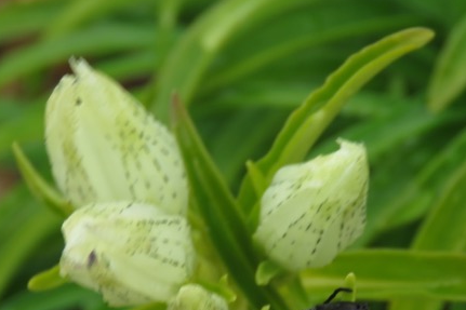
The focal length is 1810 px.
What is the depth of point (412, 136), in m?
0.310
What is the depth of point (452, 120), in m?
0.315
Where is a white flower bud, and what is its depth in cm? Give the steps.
Location: (110, 145)
Opposite edges: (53, 91), (184, 215)
Apparent span = sqrt((184 - 53)**2 + (215 - 91)**2) = 180 px
Physical span ~ 2.2 cm
Depth = focal length * physical span / apparent span = 1810 * 2.2 / 180 = 22.1 cm
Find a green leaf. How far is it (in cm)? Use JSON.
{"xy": [449, 281], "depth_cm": 24.6}
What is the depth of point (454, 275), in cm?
24.6
